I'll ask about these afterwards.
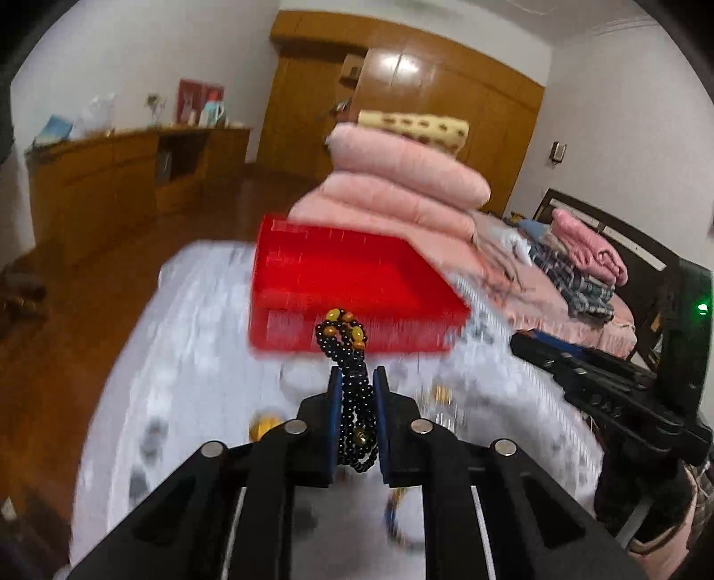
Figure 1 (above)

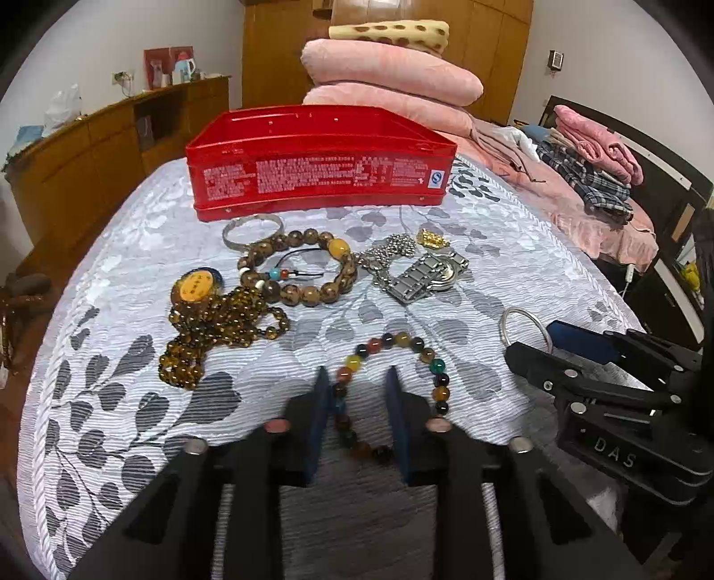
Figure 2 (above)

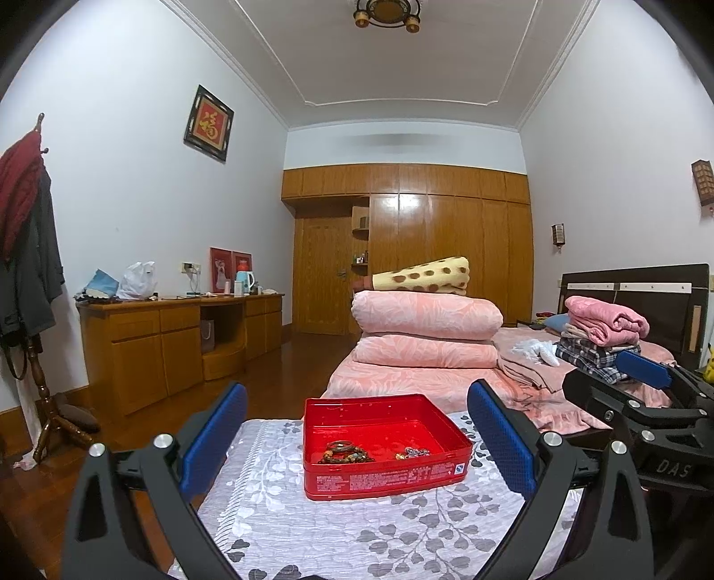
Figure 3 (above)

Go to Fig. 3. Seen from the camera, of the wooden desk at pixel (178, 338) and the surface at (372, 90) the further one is the surface at (372, 90).
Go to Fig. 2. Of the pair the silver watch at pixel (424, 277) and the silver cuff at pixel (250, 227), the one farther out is the silver cuff.
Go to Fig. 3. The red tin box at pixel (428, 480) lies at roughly 1 foot from the camera.
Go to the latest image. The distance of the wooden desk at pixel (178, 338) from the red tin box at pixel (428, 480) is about 6 feet.
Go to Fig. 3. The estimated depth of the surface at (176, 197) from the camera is 6 feet.
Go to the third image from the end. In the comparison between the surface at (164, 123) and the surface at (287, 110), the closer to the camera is the surface at (164, 123).
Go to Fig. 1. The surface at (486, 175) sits 10 feet from the camera.
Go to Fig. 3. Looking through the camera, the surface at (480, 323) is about 3 feet away.
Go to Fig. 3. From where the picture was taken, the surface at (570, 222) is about 7 feet away.
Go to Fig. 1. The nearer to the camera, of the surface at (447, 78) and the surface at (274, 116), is the surface at (447, 78).
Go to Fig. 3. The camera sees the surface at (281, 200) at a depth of 12 feet.
